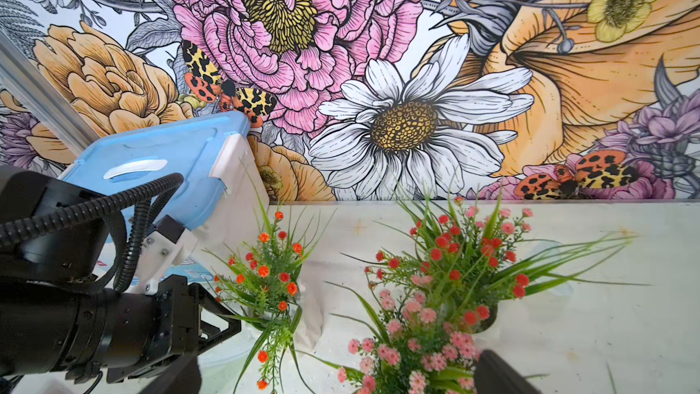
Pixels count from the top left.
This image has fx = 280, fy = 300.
The large pink plant located at (290,19) lies ahead of the gripper tips, along the gripper axis, by 34.6 centimeters.
Measured sideways from the fingers, the position of the large pink plant located at (290,19) is 5.8 centimeters left.
In the camera picture, the jaws need to travel toward the large pink plant located at (290,19) by going up.
